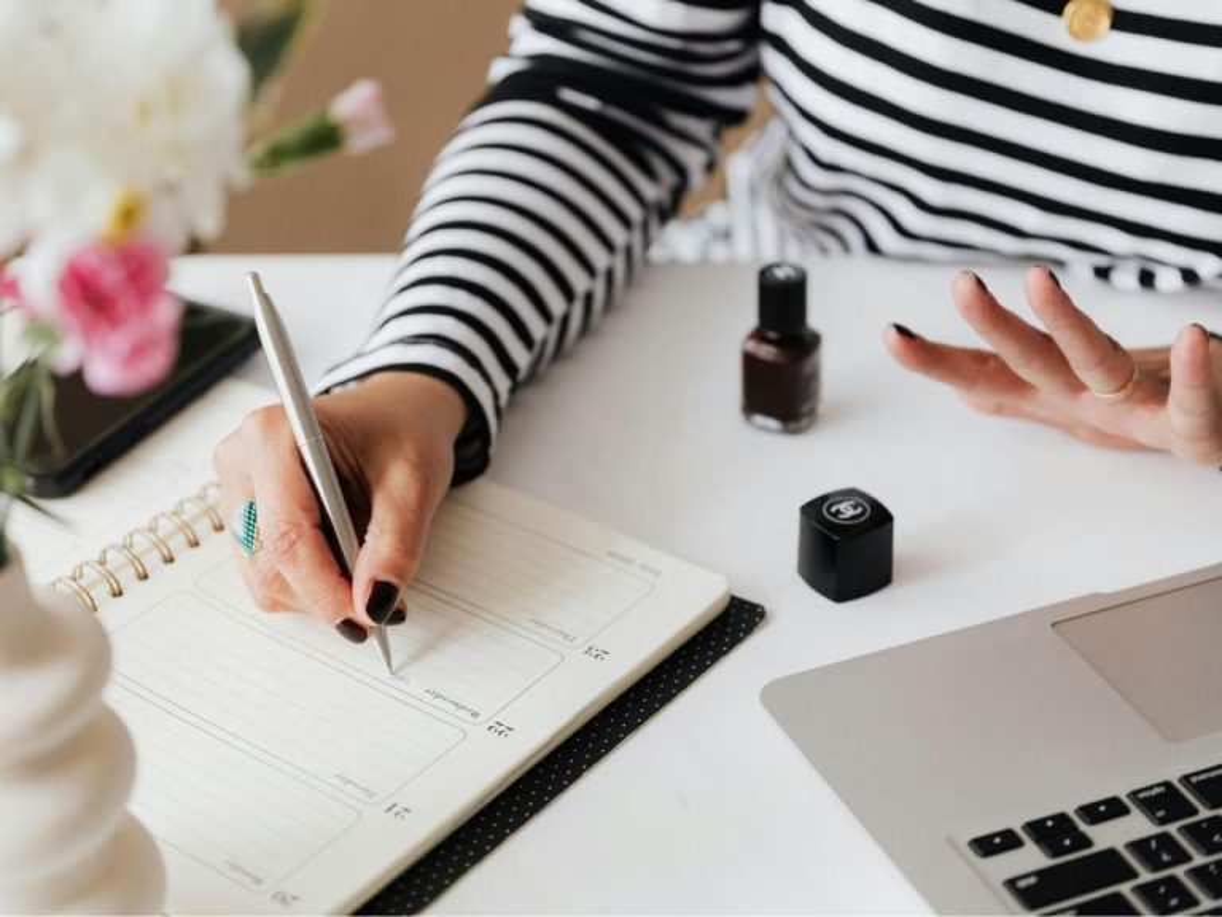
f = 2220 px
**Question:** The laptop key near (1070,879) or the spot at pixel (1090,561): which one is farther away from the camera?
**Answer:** the spot at pixel (1090,561)

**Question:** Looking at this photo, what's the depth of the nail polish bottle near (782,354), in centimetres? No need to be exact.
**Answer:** 81 cm

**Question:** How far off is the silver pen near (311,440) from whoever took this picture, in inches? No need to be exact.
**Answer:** 28 in

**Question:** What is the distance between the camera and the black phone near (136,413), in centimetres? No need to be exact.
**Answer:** 84 cm

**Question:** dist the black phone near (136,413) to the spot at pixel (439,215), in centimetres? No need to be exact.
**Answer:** 15 cm

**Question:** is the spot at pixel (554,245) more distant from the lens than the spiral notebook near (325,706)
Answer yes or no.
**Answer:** yes

